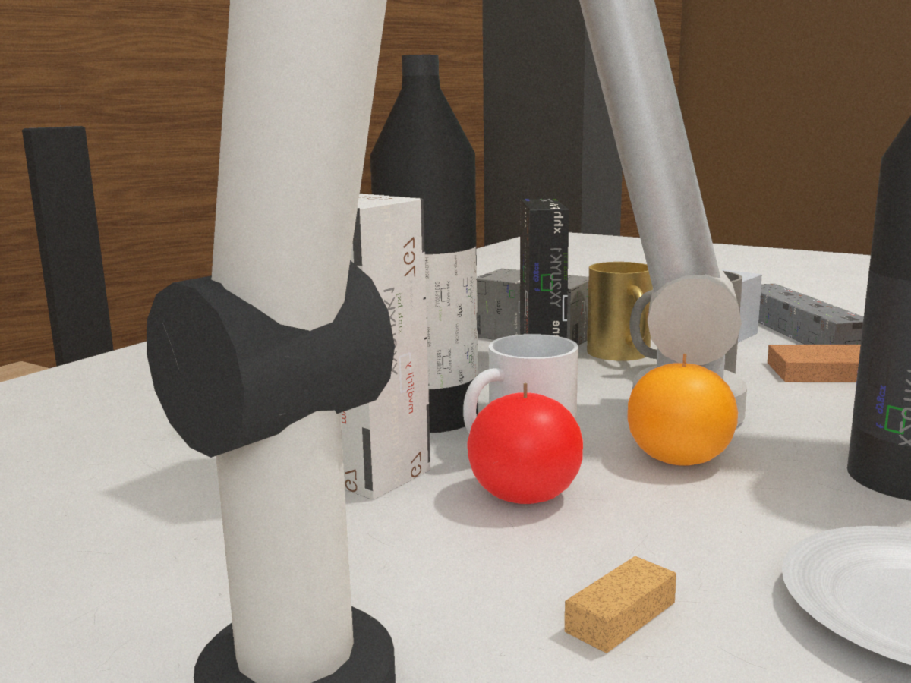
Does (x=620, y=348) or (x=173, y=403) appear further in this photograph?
(x=620, y=348)

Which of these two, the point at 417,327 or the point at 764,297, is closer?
the point at 417,327

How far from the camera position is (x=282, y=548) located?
1.186 ft

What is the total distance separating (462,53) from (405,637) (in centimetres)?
365.4

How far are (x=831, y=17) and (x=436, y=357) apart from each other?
3.826 meters

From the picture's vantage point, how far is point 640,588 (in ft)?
1.560

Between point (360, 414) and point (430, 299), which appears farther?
point (430, 299)

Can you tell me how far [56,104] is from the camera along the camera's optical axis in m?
2.977

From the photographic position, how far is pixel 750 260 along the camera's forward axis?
4.895 ft

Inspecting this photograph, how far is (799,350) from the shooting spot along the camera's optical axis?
0.898 meters

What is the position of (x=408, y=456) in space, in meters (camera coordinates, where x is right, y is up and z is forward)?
(-0.035, -0.086, 0.655)

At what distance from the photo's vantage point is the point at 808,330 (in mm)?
986

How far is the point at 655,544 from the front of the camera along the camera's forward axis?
56.2 cm

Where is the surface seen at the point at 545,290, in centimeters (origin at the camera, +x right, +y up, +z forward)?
(8.8, 5.0, 86.2)

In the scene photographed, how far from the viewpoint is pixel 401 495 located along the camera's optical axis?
0.639 meters

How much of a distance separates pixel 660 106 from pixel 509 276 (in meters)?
0.371

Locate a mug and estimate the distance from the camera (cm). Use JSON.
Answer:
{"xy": [616, 309], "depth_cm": 93.4}

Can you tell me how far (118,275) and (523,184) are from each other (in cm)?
168.5
